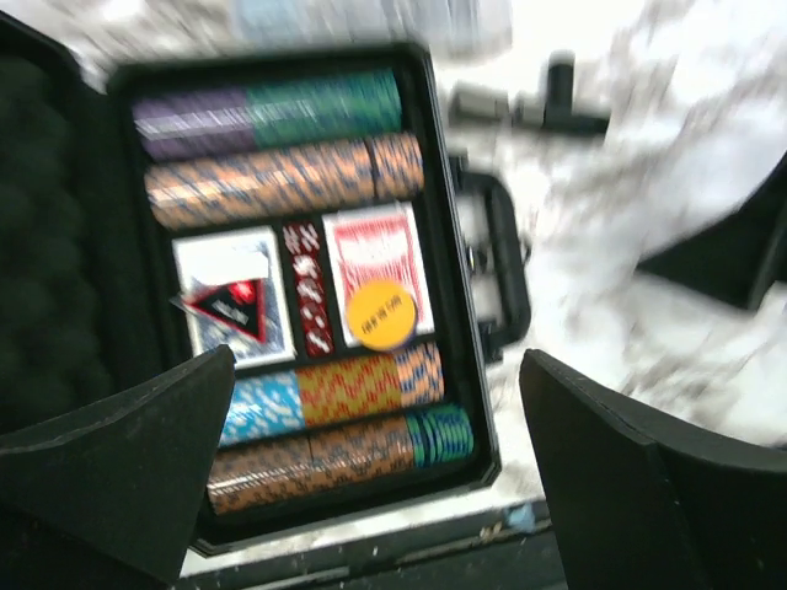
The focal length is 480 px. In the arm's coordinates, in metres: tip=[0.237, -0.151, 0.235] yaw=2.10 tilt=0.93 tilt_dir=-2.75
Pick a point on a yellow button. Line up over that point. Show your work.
Yellow button: pixel (381, 310)
Where the gripper would land: (338, 339)
Gap right in the image ≈ 0.029 m
Gap up in the image ≈ 0.021 m
Image right, in the arm's axes = (cos(yaw), sin(yaw)) = (cos(2.10), sin(2.10)) = (-0.505, 0.863)
Image up, in the arm's axes = (-sin(yaw), cos(yaw)) = (-0.863, -0.505)
Move = gap right × image right + gap up × image up = 0.029 × (-0.505, 0.863) + 0.021 × (-0.863, -0.505) = (-0.033, 0.014) m
New position = tip + move = (0.237, -0.151) + (-0.033, 0.014) = (0.204, -0.137) m
Length of the move = √((-0.033)² + 0.014²) = 0.036 m
Lined up already (within 0.02 m)? 0.036 ≥ 0.02, so no
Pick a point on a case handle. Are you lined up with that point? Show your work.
Case handle: pixel (485, 184)
Where the gripper would land: (338, 339)
Gap right in the image ≈ 0.106 m
Gap up in the image ≈ 0.114 m
Image right, in the arm's axes = (cos(yaw), sin(yaw)) = (cos(2.10), sin(2.10)) = (-0.505, 0.863)
Image up, in the arm's axes = (-sin(yaw), cos(yaw)) = (-0.863, -0.505)
Move = gap right × image right + gap up × image up = 0.106 × (-0.505, 0.863) + 0.114 × (-0.863, -0.505) = (-0.152, 0.034) m
New position = tip + move = (0.237, -0.151) + (-0.152, 0.034) = (0.085, -0.117) m
Length of the move = √((-0.152)² + 0.034²) = 0.156 m
Lined up (within 0.02 m)? 0.156 ≥ 0.02, so no
